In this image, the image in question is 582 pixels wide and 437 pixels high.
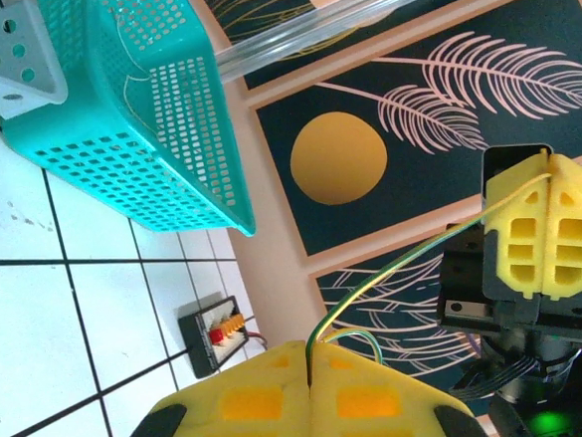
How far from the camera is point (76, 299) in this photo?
292mm

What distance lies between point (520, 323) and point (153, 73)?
54.0 centimetres

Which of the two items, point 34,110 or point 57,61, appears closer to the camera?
point 57,61

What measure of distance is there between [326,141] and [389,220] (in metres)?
0.189

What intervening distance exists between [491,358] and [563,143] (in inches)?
22.59

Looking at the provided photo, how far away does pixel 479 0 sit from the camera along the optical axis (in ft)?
2.342

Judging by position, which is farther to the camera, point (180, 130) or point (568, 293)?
point (180, 130)

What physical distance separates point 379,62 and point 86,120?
2.039 ft

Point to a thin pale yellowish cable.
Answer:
[398, 264]

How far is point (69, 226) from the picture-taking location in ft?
1.027

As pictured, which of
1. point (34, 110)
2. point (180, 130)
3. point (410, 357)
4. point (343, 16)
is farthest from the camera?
point (343, 16)

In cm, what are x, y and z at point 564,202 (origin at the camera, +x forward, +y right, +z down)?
(16.2, 11.5, -0.7)

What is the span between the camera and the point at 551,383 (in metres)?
0.244

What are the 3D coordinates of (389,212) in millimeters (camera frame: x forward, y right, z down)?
(713, 179, -11)

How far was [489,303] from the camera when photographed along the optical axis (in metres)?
0.222

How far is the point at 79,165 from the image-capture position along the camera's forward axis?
0.299 metres

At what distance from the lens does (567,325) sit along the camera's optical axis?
18.9cm

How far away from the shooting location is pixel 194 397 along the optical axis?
0.219 feet
